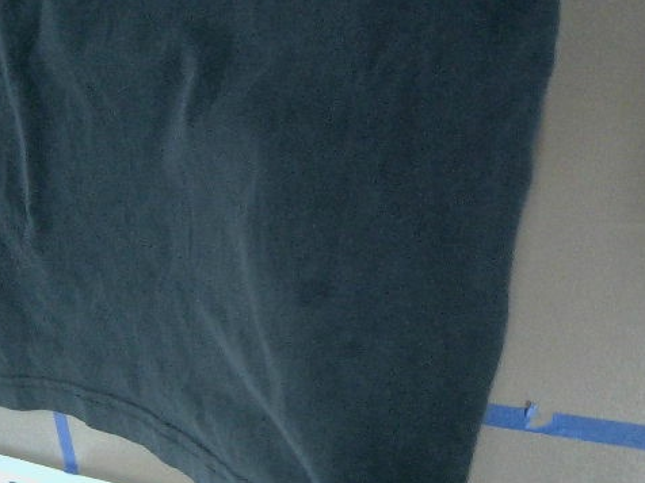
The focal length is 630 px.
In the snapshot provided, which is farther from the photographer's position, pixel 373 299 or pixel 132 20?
pixel 132 20

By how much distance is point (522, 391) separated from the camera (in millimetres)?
237

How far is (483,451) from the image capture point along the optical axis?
251 millimetres

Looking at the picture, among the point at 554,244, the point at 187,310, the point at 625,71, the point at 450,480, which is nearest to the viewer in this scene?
the point at 625,71

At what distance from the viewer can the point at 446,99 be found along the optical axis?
0.22 meters

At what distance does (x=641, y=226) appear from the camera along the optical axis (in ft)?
0.67

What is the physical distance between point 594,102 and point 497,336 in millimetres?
91

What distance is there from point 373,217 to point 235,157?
0.06m

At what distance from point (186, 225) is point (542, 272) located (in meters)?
0.15

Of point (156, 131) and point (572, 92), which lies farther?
point (156, 131)

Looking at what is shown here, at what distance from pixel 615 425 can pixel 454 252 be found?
0.285ft

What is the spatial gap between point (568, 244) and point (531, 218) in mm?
16

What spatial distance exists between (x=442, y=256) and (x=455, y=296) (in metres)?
0.02

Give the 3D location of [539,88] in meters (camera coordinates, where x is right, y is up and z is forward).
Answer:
(0.073, 0.051, 0.208)

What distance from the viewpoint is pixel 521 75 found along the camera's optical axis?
0.691 feet

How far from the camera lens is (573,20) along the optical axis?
200 mm

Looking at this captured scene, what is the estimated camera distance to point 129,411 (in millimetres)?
329

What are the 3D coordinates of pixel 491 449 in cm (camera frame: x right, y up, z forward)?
(6.8, -8.5, 24.9)

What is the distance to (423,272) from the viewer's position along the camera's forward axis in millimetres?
234

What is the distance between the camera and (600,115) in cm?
20.3

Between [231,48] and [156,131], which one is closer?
[231,48]

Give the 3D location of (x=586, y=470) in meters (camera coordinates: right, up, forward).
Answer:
(0.101, -0.088, 0.232)

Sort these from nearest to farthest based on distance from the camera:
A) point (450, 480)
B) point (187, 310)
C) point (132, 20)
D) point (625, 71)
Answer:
point (625, 71)
point (450, 480)
point (132, 20)
point (187, 310)
